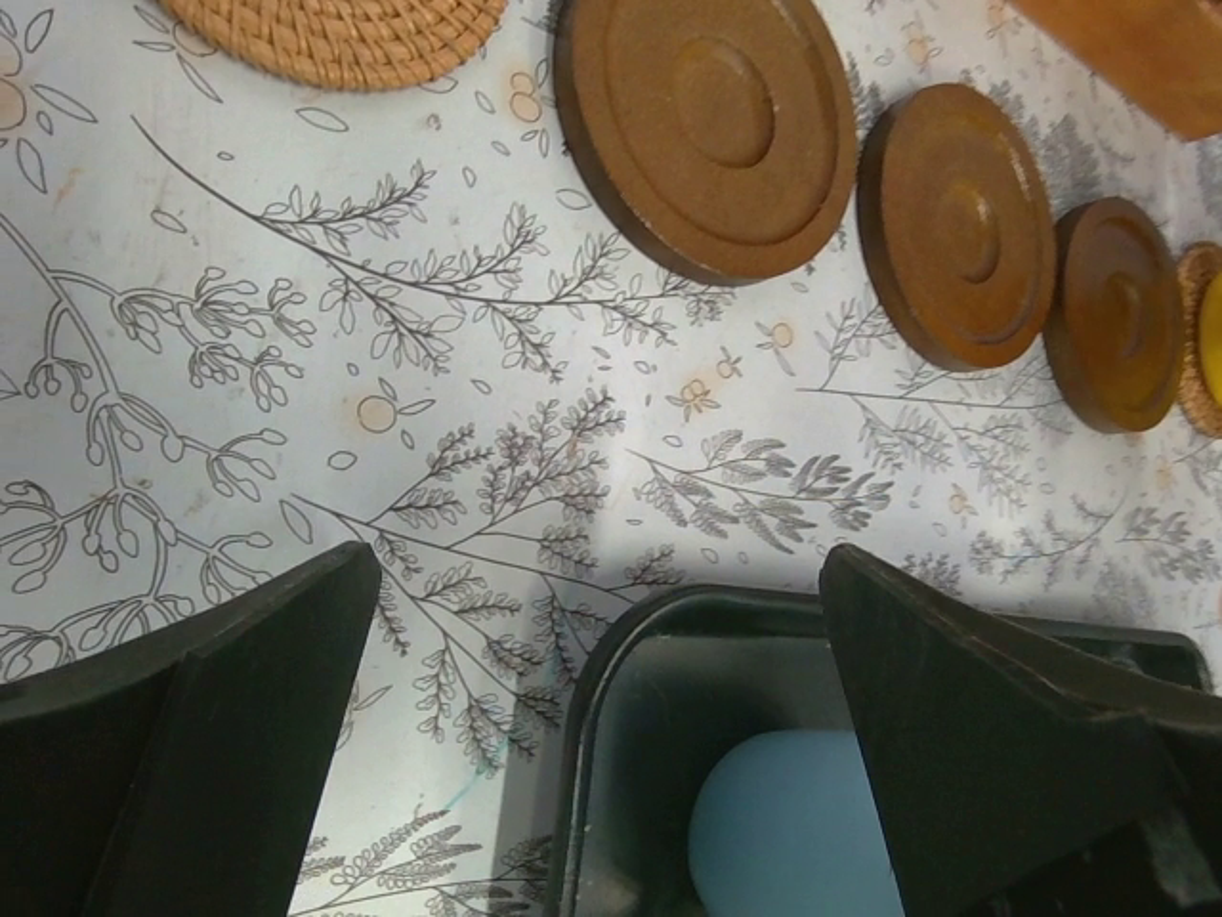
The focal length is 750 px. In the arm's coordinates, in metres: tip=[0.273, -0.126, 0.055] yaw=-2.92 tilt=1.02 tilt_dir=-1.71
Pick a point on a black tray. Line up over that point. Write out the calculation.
Black tray: pixel (711, 667)
Spot straight below the gripper: (501, 549)
Error right in the picture ≈ 0.067 m
Error up in the picture ≈ -0.038 m
Picture right, in the arm's axes = (cos(yaw), sin(yaw)) = (cos(-2.92), sin(-2.92)) = (-0.976, -0.220)
Picture up, in the arm's axes = (-sin(yaw), cos(yaw)) = (0.220, -0.976)
Move = error right × picture right + error up × picture up = 0.067 × (-0.976, -0.220) + (-0.038) × (0.220, -0.976) = (-0.074, 0.022) m
New position = tip + move = (0.273, -0.126) + (-0.074, 0.022) = (0.199, -0.104) m
Distance to move = √((-0.074)² + 0.022²) = 0.077 m
Lined up before the move (within 0.02 m)? 0.077 ≥ 0.02, so no
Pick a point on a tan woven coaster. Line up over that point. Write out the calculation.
Tan woven coaster: pixel (319, 42)
Spot straight below the gripper: (501, 549)
Error right in the picture ≈ -0.049 m
Error up in the picture ≈ 0.116 m
Picture right, in the arm's axes = (cos(yaw), sin(yaw)) = (cos(-2.92), sin(-2.92)) = (-0.976, -0.220)
Picture up, in the arm's axes = (-sin(yaw), cos(yaw)) = (0.220, -0.976)
Move = error right × picture right + error up × picture up = -0.049 × (-0.976, -0.220) + 0.116 × (0.220, -0.976) = (0.073, -0.102) m
New position = tip + move = (0.273, -0.126) + (0.073, -0.102) = (0.346, -0.228) m
Distance to move = √(0.073² + (-0.102)²) = 0.125 m
Lined up before the move (within 0.02 m)? 0.125 ≥ 0.02, so no
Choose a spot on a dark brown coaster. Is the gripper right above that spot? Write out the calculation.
Dark brown coaster: pixel (951, 199)
Spot straight below the gripper: (501, 549)
Error right in the picture ≈ 0.177 m
Error up in the picture ≈ 0.128 m
Picture right, in the arm's axes = (cos(yaw), sin(yaw)) = (cos(-2.92), sin(-2.92)) = (-0.976, -0.220)
Picture up, in the arm's axes = (-sin(yaw), cos(yaw)) = (0.220, -0.976)
Move = error right × picture right + error up × picture up = 0.177 × (-0.976, -0.220) + 0.128 × (0.220, -0.976) = (-0.145, -0.164) m
New position = tip + move = (0.273, -0.126) + (-0.145, -0.164) = (0.128, -0.290) m
Distance to move = √((-0.145)² + (-0.164)²) = 0.219 m
Lined up (within 0.02 m)? 0.219 ≥ 0.02, so no
